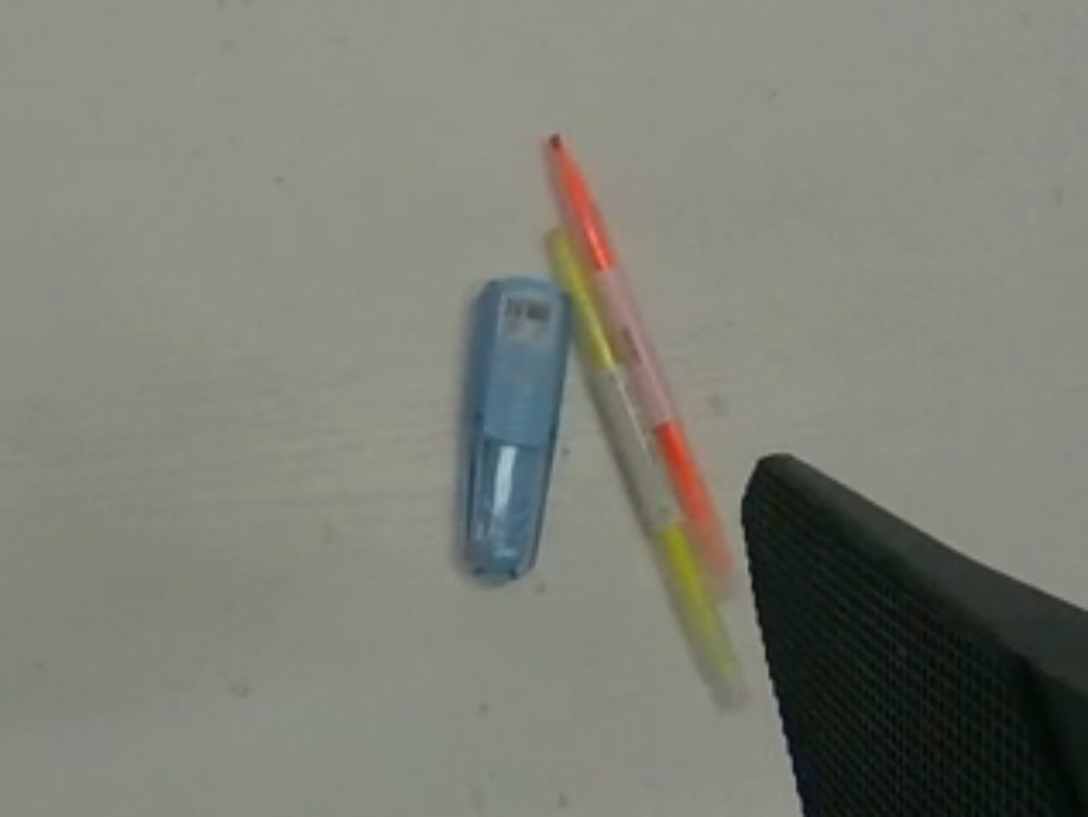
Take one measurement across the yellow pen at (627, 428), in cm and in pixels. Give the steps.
Actual size: about 14.4 cm
Endpoints: (553, 235), (734, 706)
Apparent size = sqrt((734 - 553)^2 + (706 - 235)^2) = 505 px
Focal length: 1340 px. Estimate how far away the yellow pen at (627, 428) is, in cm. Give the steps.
Distance from the camera = focal length * actual size / apparent size = 1340 * 14.4 / 505 = 38.2 cm
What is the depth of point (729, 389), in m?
0.397
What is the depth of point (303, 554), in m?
0.364
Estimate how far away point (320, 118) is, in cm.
39.9
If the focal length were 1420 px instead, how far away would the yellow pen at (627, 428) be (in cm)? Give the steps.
Distance from the camera = focal length * actual size / apparent size = 1420 * 14.4 / 505 = 40.5 cm
